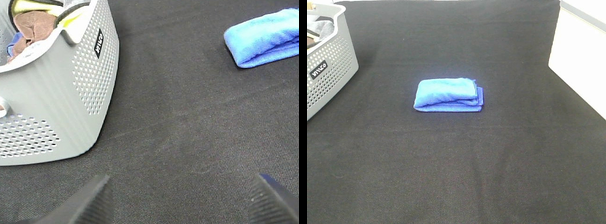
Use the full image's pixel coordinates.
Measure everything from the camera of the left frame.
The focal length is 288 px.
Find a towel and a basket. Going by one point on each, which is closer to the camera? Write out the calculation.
Towel: pixel (275, 37), depth: about 51.2 cm
Basket: pixel (69, 103), depth: about 38.7 cm
Depths: 38.7 < 51.2
Closer: basket
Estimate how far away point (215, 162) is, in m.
0.421
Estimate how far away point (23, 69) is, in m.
0.314
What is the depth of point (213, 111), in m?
0.485
